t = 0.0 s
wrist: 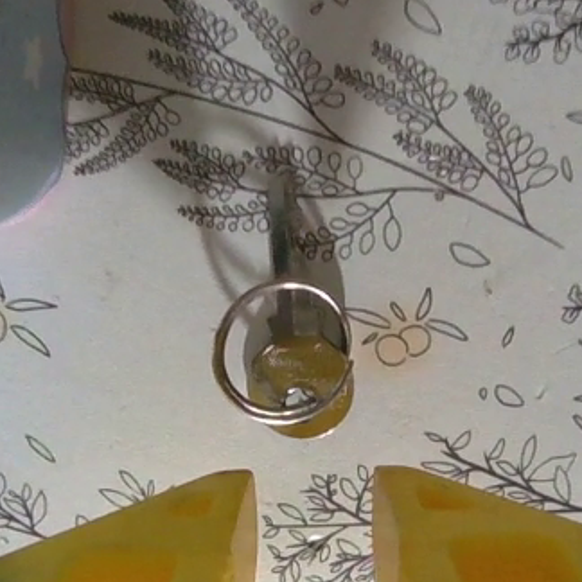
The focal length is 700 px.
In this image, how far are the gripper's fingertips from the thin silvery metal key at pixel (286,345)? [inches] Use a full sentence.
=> The thin silvery metal key at pixel (286,345) is located 1 in from the end effector's fingertips.
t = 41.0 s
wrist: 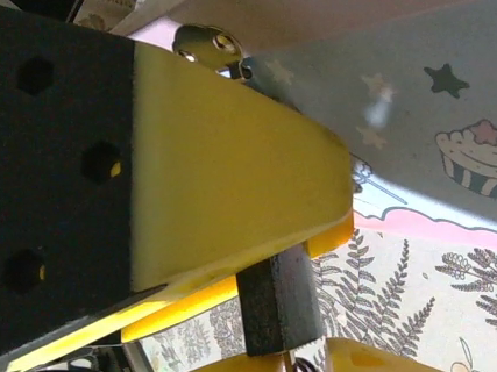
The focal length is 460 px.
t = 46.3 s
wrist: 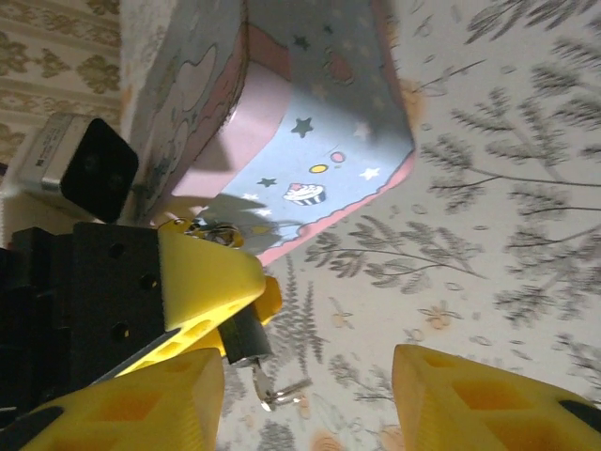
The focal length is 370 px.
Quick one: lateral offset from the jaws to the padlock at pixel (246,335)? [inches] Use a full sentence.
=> The off-center distance of the padlock at pixel (246,335) from the gripper centerline is 1 in left.
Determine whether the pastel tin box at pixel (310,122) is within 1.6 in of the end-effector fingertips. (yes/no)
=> no
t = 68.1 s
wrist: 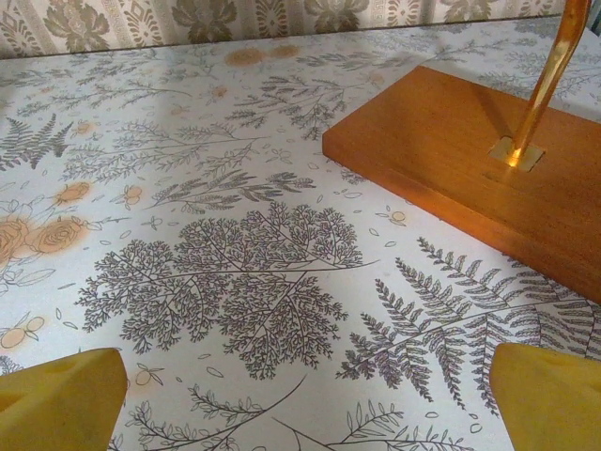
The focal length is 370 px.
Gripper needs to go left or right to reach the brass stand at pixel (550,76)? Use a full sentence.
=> From the hand's current position, the brass stand at pixel (550,76) is to the right.
